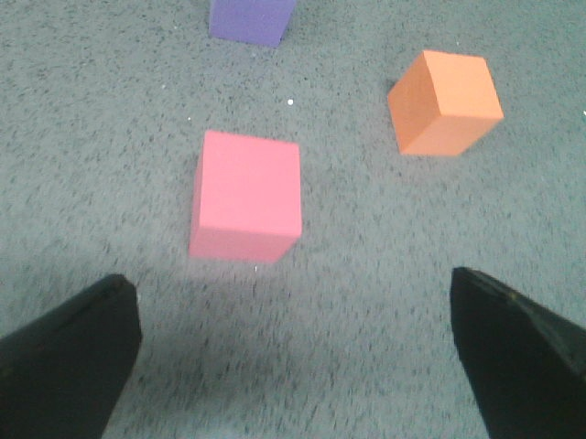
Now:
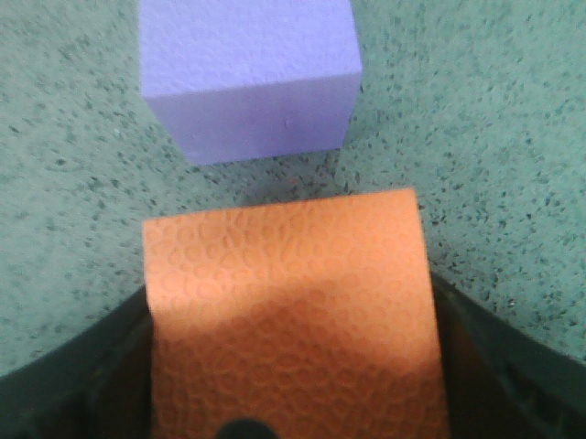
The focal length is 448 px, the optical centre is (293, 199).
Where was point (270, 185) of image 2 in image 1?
[241, 54]
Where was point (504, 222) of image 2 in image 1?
[337, 93]
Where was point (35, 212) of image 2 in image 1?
[126, 33]
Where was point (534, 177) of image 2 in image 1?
[352, 81]
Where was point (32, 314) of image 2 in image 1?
[122, 72]
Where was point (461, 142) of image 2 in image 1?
[325, 61]
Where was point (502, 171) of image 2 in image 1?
[339, 75]
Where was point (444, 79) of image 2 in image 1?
[321, 37]
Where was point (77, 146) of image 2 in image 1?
[150, 13]
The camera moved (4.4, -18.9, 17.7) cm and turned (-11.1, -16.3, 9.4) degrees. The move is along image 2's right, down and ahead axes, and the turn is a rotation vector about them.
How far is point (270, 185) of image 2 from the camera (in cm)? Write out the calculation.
In image 1: (241, 54)
Lens distortion: small
Without the rotation = (241, 54) rotated by (11.1, 16.3, -9.4) degrees = (337, -49)
Disparity in y = -49 - 185 = -234 px
Pixels from centre = -49 - 199 = -248 px
Depth = (focal length * move down - pixels from centre * move ahead) / disparity = (448 * (-18.9) - (-248) * 17.7) / (-234) = (-8467.2 - (-4389.6)) / (-234) = -4077.6 / (-234) = 17.4 cm
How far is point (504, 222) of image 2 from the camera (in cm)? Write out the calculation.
In image 1: (337, 93)
Lens distortion: small
Without the rotation = (337, 93) rotated by (11.1, 16.3, -9.4) degrees = (452, -34)
Disparity in y = -34 - 222 = -256 px
Pixels from centre = -34 - 199 = -233 px
Depth = (focal length * move down - pixels from centre * move ahead) / disparity = (448 * (-18.9) - (-233) * 17.7) / (-256) = (-8467.2 - (-4124.1)) / (-256) = -4343.1 / (-256) = 17.0 cm
